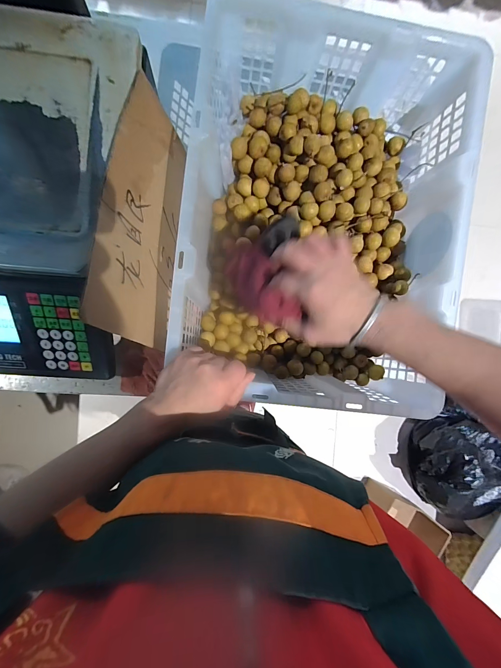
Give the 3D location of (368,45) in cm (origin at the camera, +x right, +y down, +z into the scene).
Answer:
(14.1, -34.0, 38.9)

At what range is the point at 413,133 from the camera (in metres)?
0.48

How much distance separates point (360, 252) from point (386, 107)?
8.37 inches

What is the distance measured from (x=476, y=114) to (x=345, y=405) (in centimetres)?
37.8

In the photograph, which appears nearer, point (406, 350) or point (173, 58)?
point (406, 350)

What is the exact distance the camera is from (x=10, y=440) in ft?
3.71

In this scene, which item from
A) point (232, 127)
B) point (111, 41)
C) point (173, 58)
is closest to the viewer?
point (111, 41)

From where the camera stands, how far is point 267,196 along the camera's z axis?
457 millimetres

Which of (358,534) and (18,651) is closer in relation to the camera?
(18,651)

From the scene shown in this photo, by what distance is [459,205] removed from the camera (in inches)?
14.98

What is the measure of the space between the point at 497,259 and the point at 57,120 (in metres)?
1.72

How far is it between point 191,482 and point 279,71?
1.694 feet

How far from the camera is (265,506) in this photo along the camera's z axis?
7.22 inches

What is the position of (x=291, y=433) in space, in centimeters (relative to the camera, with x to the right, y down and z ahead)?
(19.5, 48.8, 136.1)

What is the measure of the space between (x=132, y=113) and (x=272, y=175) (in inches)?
7.65

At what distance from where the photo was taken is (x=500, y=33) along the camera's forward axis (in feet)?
4.19

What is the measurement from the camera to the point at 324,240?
315 millimetres

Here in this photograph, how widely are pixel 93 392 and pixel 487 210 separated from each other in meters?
1.73

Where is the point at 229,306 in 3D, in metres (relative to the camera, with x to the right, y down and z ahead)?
(-0.034, -0.040, 0.470)

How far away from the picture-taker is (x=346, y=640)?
12.1 centimetres

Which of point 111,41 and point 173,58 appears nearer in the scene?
point 111,41

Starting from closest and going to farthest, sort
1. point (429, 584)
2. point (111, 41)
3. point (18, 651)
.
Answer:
point (18, 651) < point (429, 584) < point (111, 41)

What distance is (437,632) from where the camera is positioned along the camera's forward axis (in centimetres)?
11.8
